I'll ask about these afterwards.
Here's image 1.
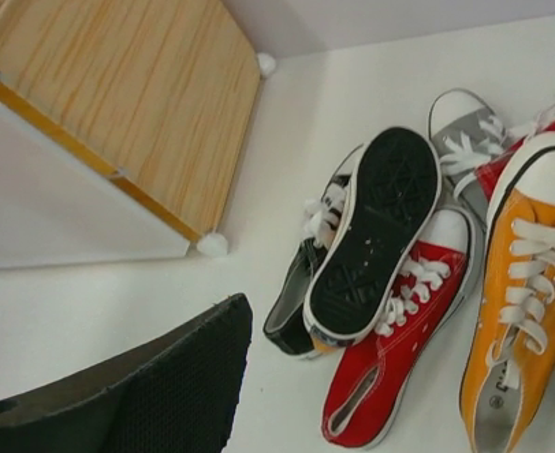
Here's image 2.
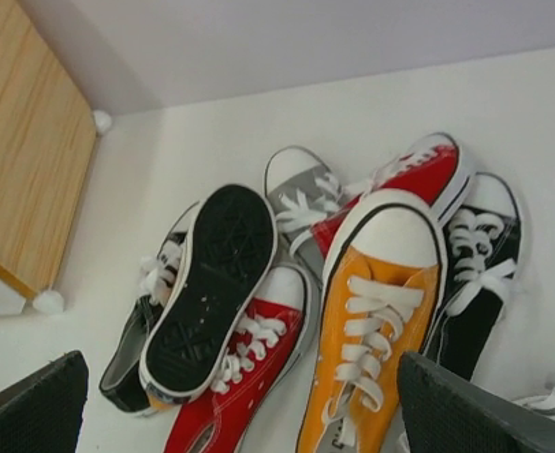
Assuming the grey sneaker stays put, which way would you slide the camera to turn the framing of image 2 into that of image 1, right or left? Left
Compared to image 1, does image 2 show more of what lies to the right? Yes
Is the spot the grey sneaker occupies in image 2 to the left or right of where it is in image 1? Left
